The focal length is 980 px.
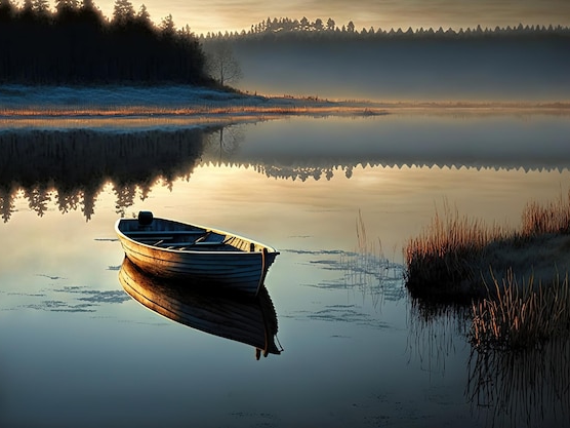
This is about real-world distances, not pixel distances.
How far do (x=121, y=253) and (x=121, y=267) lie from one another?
1798 mm

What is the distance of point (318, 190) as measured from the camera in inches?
1382

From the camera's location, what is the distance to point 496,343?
508 inches

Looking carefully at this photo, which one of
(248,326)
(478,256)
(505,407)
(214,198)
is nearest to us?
(505,407)

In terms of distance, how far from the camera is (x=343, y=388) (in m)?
11.6

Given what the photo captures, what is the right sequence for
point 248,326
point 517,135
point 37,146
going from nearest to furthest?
1. point 248,326
2. point 37,146
3. point 517,135

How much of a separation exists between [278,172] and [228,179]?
12.0 ft

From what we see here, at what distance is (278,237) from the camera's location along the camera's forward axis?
75.3ft

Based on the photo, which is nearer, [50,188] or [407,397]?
[407,397]

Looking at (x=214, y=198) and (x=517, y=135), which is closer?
(x=214, y=198)

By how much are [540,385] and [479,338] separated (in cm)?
157

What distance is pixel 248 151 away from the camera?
5401cm

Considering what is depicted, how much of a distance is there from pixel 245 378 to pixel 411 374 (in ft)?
6.86

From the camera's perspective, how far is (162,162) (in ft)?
149

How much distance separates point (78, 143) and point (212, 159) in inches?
494

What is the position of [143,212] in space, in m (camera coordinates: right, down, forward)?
(-2.85, -0.02, 19.69)

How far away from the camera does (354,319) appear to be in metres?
15.0

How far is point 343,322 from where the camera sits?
584 inches

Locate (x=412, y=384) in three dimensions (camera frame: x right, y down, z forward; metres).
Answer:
(1.54, 2.05, 11.87)

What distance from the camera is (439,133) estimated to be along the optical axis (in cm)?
7908

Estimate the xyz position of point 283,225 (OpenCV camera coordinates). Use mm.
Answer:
(-40, 289, 25189)

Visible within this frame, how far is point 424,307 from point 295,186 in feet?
69.8

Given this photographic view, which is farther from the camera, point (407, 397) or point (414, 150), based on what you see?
point (414, 150)
